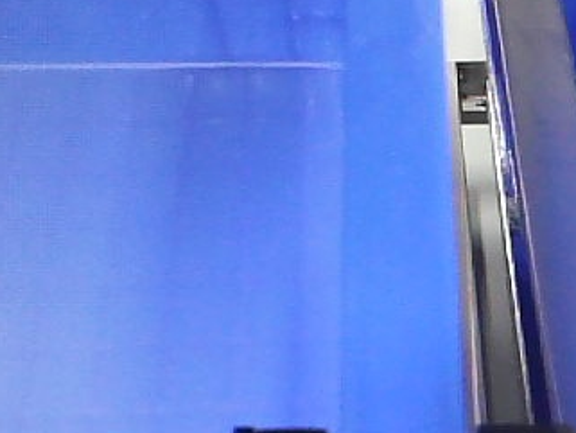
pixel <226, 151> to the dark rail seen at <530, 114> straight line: 15 cm.
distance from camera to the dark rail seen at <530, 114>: 39 cm.
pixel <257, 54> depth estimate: 33 cm.
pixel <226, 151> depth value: 32 cm.
